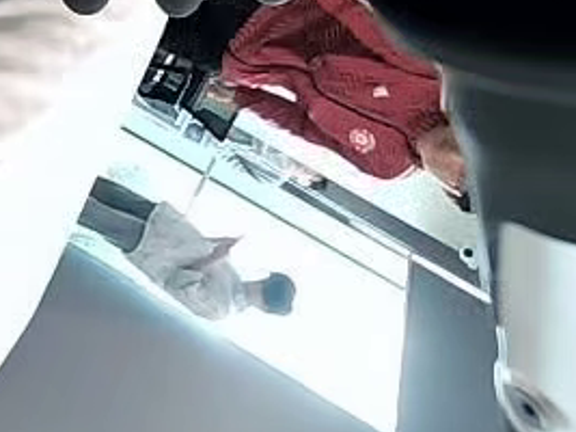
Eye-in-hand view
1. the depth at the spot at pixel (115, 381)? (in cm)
184.8 centimetres
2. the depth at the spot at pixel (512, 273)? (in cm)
8.2 centimetres
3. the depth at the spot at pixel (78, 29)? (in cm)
61.8 centimetres
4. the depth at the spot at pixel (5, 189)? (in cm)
56.0 centimetres
